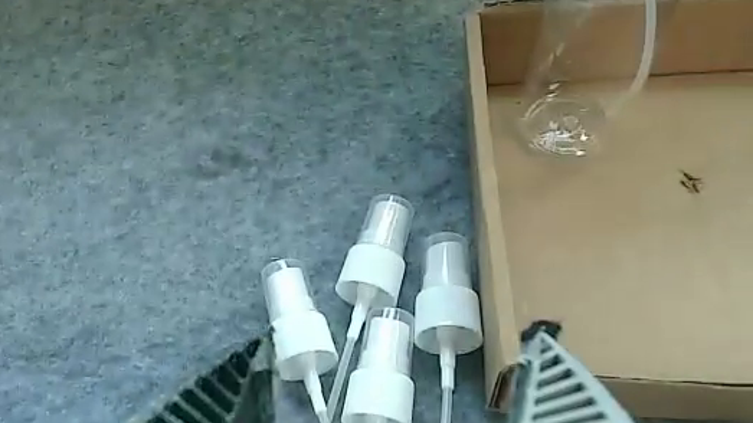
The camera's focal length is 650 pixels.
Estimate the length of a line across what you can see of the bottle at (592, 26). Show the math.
Real size ≈ 4.0 cm
Edge pixels: (544, 15), (656, 42)
Size in pixels = √((656 − 544)² + (42 − 15)²) = 115 px
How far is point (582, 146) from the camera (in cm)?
26.4
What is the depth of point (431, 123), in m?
0.285
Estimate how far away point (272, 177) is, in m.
0.283
